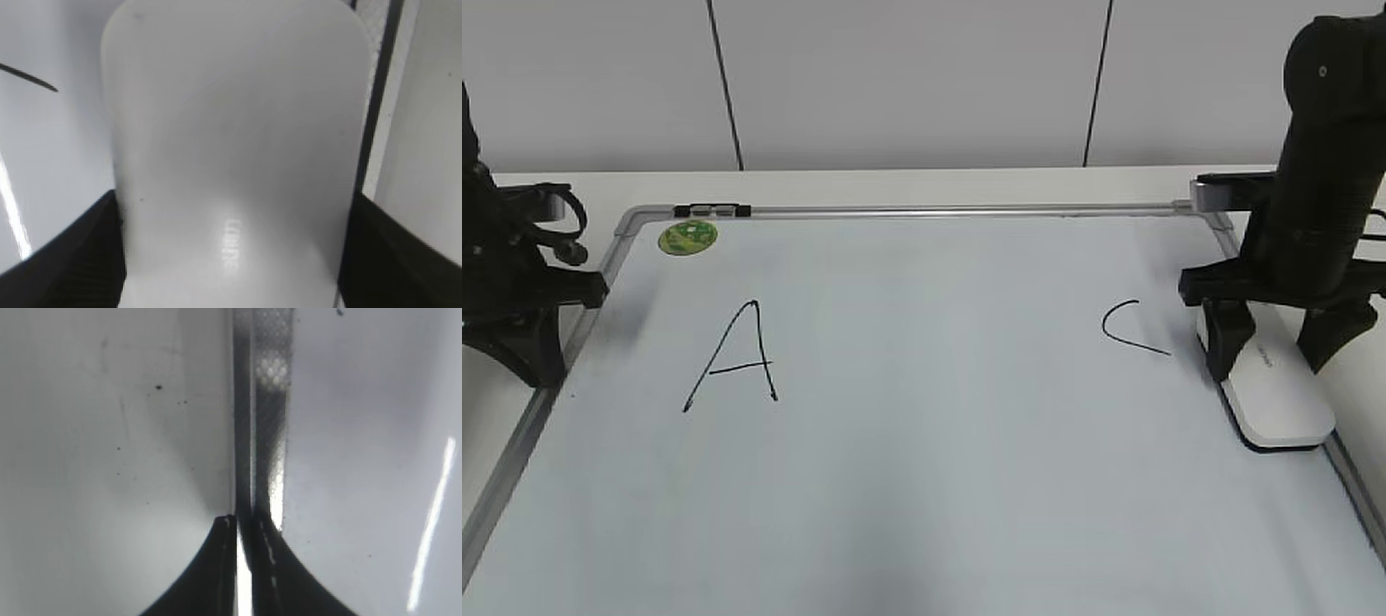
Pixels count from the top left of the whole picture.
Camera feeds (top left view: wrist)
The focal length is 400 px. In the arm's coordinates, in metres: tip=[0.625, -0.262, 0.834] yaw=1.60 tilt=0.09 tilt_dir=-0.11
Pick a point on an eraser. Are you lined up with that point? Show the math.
Eraser: pixel (233, 112)
Going straight down, the gripper lands at: (230, 215)
Offset right in the picture ≈ 0.001 m
Offset up in the picture ≈ 0.038 m
Picture right, in the arm's axes = (cos(yaw), sin(yaw)) = (cos(1.60), sin(1.60)) = (-0.029, 1.000)
Picture up, in the arm's axes = (-sin(yaw), cos(yaw)) = (-1.000, -0.029)
Move = offset right × picture right + offset up × picture up = 0.001 × (-0.029, 1.000) + 0.038 × (-1.000, -0.029) = (-0.038, 0.000) m
Target = tip + move = (0.625, -0.262) + (-0.038, 0.000) = (0.587, -0.262) m
Length of the move = √((-0.038)² + 0.000²) = 0.038 m
Lined up (within 0.02 m)? 0.038 ≥ 0.02, so no
